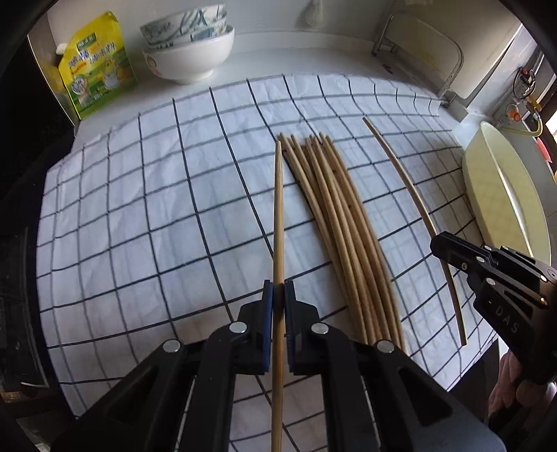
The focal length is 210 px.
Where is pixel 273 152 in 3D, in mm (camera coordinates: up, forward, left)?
(80, 200, 4)

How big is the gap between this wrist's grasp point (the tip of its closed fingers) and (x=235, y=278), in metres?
0.042

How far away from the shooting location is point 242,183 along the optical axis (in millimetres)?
185

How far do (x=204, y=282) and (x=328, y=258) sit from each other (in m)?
0.100

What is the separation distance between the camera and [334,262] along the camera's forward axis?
16.6 cm

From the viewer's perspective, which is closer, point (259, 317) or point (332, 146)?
point (259, 317)

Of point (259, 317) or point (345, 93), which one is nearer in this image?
point (259, 317)

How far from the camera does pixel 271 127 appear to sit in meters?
0.212

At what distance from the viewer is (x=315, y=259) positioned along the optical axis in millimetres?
168

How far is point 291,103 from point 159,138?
0.162m

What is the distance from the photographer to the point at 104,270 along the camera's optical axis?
0.145m

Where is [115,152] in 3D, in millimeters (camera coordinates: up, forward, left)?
(95, 182, 190)

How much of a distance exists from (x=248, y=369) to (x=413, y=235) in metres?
0.197

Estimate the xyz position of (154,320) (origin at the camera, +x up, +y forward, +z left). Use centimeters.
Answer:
(-6.9, 13.9, 9.8)

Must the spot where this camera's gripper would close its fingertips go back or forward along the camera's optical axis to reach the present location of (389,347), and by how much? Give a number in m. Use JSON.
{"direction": "back", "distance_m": 0.067}

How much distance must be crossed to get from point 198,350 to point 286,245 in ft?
0.370

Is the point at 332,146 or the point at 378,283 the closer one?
the point at 378,283

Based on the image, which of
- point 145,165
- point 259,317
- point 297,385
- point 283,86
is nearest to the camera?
point 259,317

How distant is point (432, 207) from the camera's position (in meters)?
0.202

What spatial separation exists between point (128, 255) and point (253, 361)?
153 mm

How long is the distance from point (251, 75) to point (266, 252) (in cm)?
27.3

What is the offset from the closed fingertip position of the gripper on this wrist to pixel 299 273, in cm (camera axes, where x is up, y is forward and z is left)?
(0.4, 3.3, -1.7)

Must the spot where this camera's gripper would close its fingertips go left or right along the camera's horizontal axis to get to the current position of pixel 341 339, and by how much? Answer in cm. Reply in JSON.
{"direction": "right", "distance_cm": 2.4}

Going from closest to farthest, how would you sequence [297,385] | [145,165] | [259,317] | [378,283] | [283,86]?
[259,317] < [297,385] < [378,283] < [145,165] < [283,86]

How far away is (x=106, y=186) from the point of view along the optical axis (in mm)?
172

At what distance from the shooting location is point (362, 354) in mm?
69

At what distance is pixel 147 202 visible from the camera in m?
0.171
